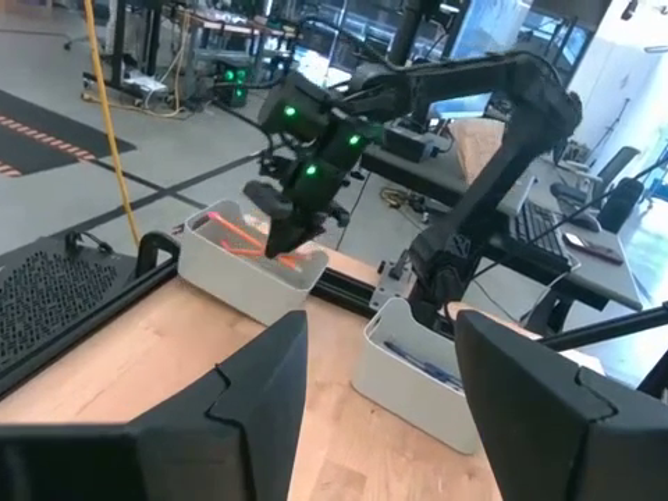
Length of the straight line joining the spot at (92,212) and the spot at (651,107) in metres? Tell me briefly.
Straight line: 4.85 metres.

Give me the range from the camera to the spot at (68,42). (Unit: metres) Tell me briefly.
About 5.11 metres from the camera.

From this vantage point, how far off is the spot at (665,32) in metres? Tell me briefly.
Roughly 4.04 metres.

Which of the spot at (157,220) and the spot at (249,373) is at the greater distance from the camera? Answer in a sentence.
The spot at (157,220) is more distant.

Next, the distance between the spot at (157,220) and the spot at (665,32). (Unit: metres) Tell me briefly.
Close to 4.67 metres.

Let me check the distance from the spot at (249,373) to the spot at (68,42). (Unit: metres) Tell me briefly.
About 6.31 metres apart.

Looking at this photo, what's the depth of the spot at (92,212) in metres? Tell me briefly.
2.35 metres or so.

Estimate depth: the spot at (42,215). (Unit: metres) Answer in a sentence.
I'd say 2.18 metres.

